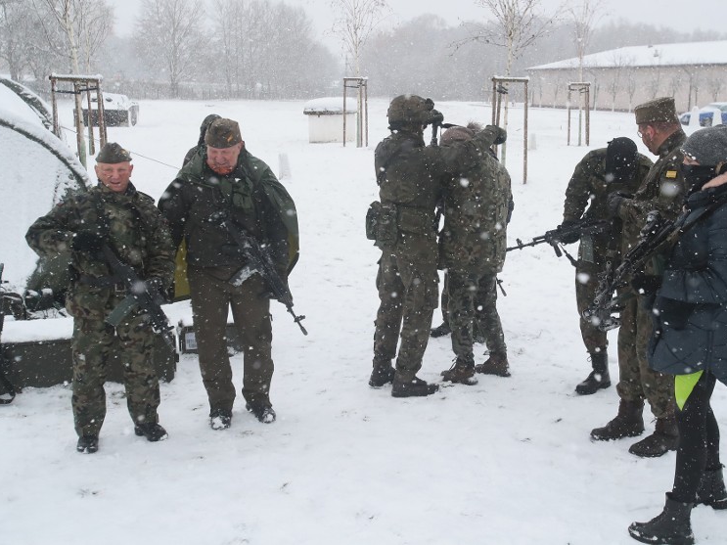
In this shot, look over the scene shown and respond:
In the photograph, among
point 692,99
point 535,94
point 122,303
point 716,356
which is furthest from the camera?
point 535,94

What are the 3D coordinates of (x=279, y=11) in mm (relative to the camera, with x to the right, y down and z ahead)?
(-9272, -28872, 69220)

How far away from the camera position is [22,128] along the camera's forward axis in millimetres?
5915

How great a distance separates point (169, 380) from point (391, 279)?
2.02 metres

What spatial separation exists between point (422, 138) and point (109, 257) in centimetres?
234

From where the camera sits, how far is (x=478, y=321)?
17.0 feet

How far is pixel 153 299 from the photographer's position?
13.0 feet

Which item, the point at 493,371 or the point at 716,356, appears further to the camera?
the point at 493,371

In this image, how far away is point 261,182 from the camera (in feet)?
14.1

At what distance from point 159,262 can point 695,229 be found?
10.2ft

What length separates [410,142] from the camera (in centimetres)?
457

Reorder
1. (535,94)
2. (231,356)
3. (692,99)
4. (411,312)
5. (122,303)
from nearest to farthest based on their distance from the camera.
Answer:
(122,303)
(411,312)
(231,356)
(692,99)
(535,94)

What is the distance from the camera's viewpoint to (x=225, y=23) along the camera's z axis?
222 feet

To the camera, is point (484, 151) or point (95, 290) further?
point (484, 151)

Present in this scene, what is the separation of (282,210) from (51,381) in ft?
7.85

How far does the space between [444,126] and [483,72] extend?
64.6 metres

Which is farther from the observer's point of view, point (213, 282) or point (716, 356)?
point (213, 282)

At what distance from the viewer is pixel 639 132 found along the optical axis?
3991mm

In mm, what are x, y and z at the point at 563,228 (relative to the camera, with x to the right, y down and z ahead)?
(1516, -334, 4694)

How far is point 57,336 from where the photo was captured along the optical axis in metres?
4.94

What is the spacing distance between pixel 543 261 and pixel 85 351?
6.62 metres

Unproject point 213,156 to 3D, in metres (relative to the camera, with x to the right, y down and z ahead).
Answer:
(-0.97, -0.76, 4.09)

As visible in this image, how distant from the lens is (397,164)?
15.0 feet
